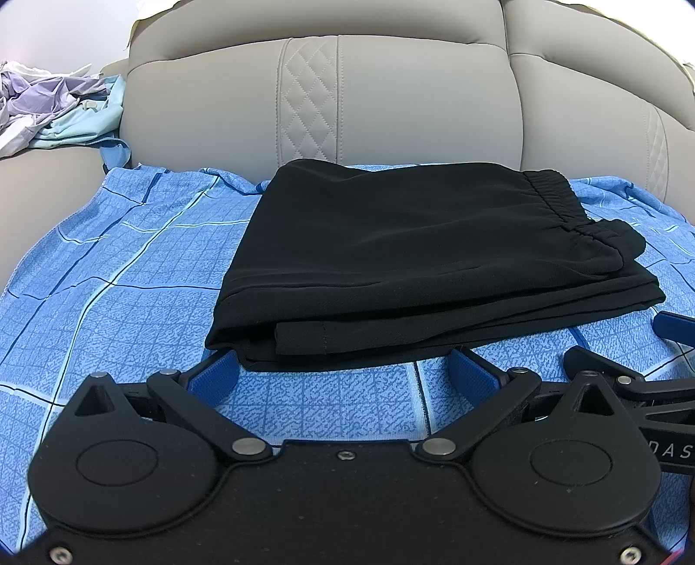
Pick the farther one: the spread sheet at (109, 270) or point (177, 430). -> The spread sheet at (109, 270) is further away.
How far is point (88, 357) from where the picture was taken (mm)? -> 147 mm.
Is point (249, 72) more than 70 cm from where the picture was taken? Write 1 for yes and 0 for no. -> 0
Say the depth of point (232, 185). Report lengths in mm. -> The camera is 424 mm from point (232, 185).
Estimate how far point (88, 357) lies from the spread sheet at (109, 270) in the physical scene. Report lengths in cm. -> Close to 10.4 cm.
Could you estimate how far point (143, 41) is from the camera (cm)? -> Roughly 39.0 cm from the viewpoint.
